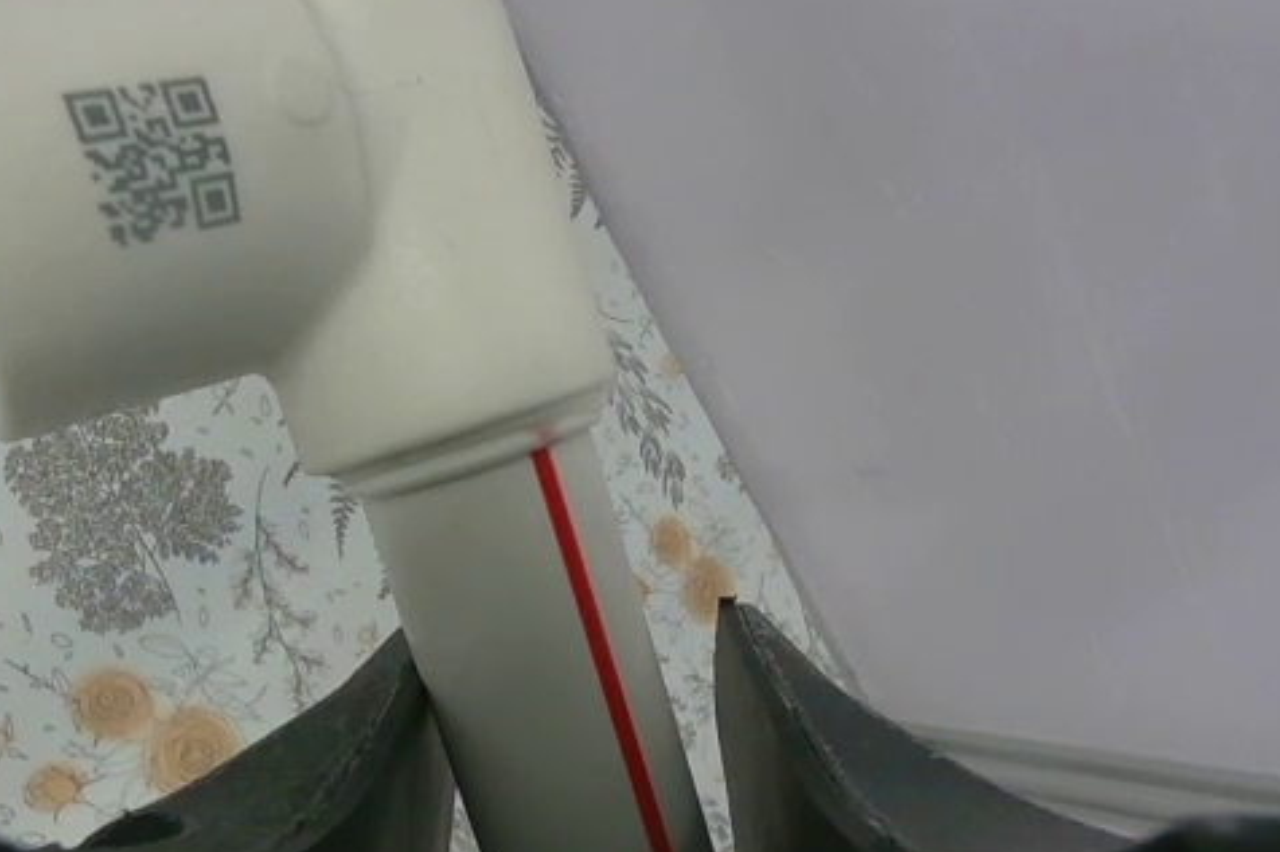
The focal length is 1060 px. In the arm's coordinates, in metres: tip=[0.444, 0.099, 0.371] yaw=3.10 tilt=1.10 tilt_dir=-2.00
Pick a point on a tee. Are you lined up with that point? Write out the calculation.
Tee: pixel (157, 181)
Spot straight below the gripper: (76, 615)
Gap right in the image ≈ -0.071 m (measured parallel to the ground, though from here the point appears right of the landing spot)
Gap up in the image ≈ 0.035 m
Image right, in the arm's axes = (cos(yaw), sin(yaw)) = (cos(3.10), sin(3.10)) = (-0.999, 0.042)
Image up, in the arm's axes = (-sin(yaw), cos(yaw)) = (-0.042, -0.999)
Move = gap right × image right + gap up × image up = -0.071 × (-0.999, 0.042) + 0.035 × (-0.042, -0.999) = (0.069, -0.038) m
Goal = tip + move = (0.444, 0.099) + (0.069, -0.038) = (0.513, 0.061) m
Length of the move = √(0.069² + (-0.038)²) = 0.079 m
Lined up (within 0.02 m)? 0.079 ≥ 0.02, so no
